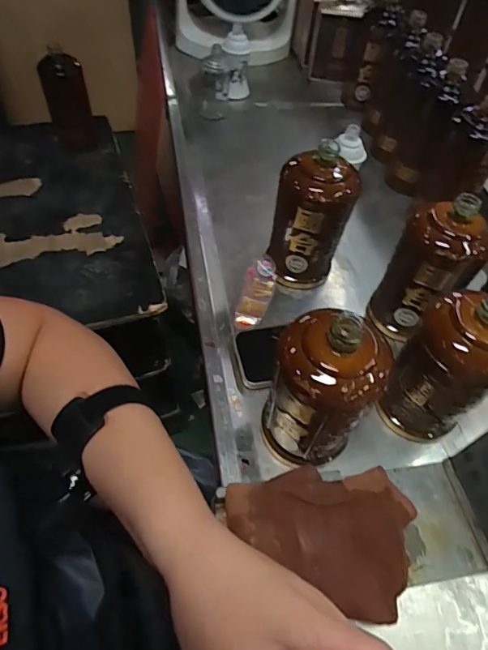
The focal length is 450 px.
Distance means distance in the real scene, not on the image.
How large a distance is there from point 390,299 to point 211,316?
22.4cm

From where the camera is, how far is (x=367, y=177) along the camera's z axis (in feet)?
2.666

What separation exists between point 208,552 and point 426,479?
0.287 meters

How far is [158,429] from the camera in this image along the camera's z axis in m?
0.314

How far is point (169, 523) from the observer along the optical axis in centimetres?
25.0

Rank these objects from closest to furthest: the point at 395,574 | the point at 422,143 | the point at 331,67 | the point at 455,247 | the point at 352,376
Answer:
the point at 352,376 < the point at 395,574 < the point at 455,247 < the point at 422,143 < the point at 331,67

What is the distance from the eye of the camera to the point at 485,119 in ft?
1.904

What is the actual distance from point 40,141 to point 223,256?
23.06 inches

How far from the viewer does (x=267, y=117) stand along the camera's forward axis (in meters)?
0.855

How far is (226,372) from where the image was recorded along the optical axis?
0.508 meters

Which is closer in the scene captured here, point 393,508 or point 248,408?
point 393,508

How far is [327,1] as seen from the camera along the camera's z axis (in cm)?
83.3

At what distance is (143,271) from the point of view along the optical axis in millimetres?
774

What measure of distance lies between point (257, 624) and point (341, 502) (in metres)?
0.209

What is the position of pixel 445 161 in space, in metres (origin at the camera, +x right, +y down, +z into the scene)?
(0.291, -0.236, 0.656)

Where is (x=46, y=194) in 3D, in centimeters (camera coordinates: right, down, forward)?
(-37.8, -24.9, 86.8)

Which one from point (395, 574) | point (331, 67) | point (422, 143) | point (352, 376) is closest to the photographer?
point (352, 376)

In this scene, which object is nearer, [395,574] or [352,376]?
[352,376]

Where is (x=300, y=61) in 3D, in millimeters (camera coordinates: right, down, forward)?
(122, -572, 982)

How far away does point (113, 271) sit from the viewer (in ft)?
2.490

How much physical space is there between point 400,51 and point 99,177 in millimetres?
586

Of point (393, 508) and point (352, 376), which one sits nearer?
point (352, 376)

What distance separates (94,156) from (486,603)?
0.933 m
